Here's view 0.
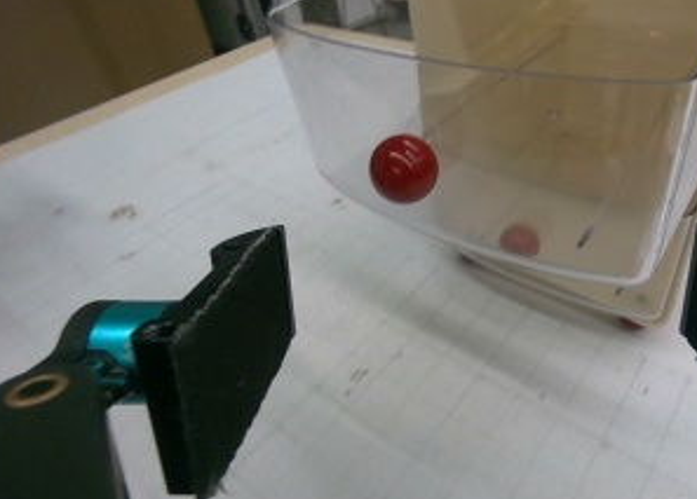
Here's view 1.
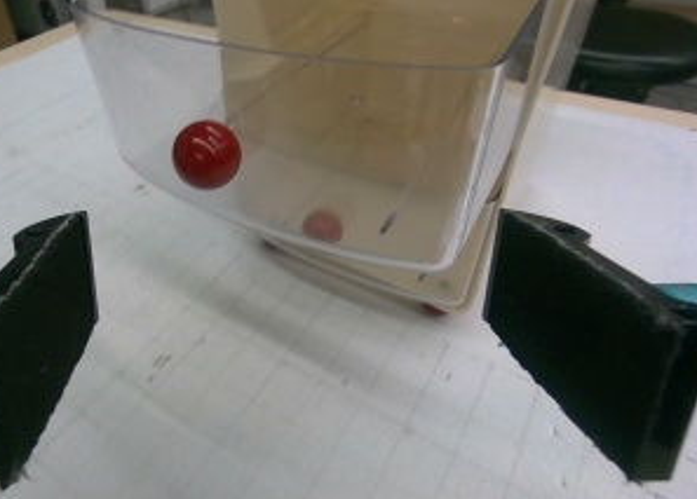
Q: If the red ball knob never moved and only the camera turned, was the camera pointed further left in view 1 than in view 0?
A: No
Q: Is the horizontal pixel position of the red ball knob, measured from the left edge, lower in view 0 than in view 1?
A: No
